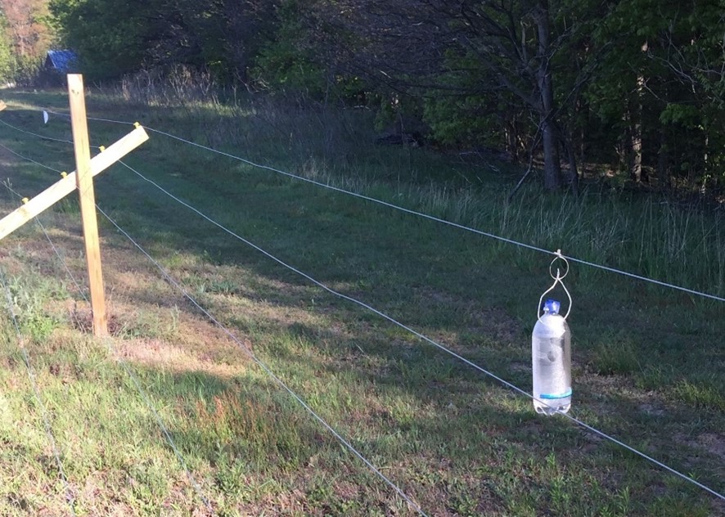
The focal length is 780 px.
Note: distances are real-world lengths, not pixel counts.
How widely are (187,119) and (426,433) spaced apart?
18758mm

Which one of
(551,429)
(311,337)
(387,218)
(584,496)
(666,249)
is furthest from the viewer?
(387,218)

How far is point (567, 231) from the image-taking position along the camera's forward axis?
9523 millimetres

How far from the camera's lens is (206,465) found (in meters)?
4.06

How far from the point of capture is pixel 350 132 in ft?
60.7

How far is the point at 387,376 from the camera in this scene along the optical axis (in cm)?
537

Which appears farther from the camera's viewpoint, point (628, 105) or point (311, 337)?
point (628, 105)

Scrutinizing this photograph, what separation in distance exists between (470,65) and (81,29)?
2902cm

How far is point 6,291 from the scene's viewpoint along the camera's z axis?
640 cm

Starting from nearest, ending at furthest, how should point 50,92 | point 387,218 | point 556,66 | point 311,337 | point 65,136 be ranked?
point 311,337
point 387,218
point 556,66
point 65,136
point 50,92

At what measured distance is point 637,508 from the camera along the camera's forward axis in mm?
3662

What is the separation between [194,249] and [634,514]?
6716 mm

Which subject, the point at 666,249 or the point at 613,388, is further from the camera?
the point at 666,249

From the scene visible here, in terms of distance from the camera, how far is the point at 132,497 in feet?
12.4

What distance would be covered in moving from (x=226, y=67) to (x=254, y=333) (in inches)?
1170

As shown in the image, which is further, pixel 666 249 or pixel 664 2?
pixel 664 2

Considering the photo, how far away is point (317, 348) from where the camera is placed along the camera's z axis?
5.93 meters

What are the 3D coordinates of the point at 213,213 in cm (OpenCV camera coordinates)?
(-220, -66, 1154)

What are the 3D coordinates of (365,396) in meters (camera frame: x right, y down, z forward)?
(0.02, 0.88, 4.96)

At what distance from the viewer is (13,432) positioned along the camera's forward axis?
4.34m

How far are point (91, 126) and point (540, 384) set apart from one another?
22306 mm

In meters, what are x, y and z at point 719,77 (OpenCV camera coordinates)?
(5.18, -2.63, 11.28)

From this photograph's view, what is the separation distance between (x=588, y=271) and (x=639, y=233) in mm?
1805
